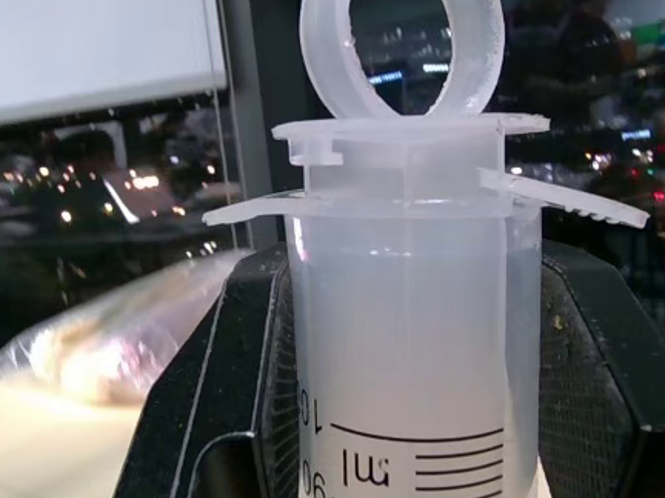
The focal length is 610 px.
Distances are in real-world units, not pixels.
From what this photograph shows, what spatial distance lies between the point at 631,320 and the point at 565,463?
0.064 feet

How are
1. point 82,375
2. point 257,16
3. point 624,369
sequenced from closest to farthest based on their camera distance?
point 624,369 < point 82,375 < point 257,16

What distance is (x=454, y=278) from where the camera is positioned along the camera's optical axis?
74 mm

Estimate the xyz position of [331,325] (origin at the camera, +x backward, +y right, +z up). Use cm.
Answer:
(-7.9, 0.0, -1.0)

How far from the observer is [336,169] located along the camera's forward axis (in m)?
0.08

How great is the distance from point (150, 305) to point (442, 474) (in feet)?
1.93

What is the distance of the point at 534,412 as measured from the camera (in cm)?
8.1

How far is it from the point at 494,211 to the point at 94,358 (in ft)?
1.79

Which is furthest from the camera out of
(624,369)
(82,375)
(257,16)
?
(257,16)

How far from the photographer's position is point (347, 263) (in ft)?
0.25

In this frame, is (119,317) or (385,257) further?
(119,317)

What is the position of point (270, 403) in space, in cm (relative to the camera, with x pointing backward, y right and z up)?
(-6.5, -0.7, -1.6)

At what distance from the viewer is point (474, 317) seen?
7.5 cm

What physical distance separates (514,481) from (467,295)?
1.06 inches

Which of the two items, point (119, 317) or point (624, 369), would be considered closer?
point (624, 369)

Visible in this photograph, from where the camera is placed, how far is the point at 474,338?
75 millimetres

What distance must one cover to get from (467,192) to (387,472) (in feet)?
0.12

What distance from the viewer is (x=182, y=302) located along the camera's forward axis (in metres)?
0.62

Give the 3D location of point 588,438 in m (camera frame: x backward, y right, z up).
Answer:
(-0.068, 0.028, -0.021)

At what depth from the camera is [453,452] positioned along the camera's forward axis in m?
0.08

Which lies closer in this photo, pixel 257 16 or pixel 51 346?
pixel 51 346

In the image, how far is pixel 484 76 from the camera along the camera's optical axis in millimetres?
82
